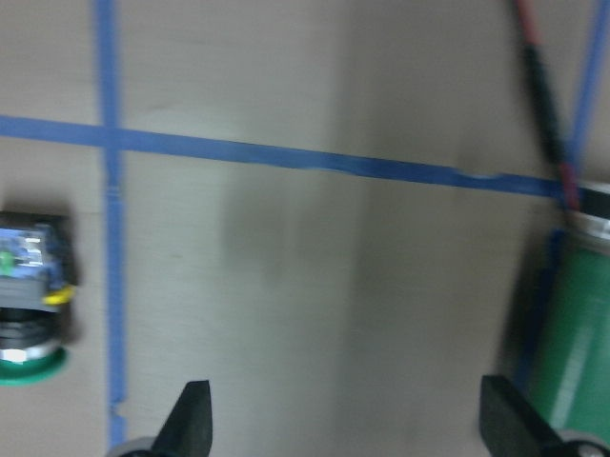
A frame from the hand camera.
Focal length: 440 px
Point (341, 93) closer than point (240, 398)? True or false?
true
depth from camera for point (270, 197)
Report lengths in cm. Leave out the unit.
21.6
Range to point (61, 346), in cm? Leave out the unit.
22.8
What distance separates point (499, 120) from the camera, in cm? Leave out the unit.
21.6
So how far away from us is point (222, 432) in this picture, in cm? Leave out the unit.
24.7
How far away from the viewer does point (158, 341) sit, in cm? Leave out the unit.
23.1
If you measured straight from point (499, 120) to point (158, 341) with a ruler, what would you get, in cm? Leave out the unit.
20.6
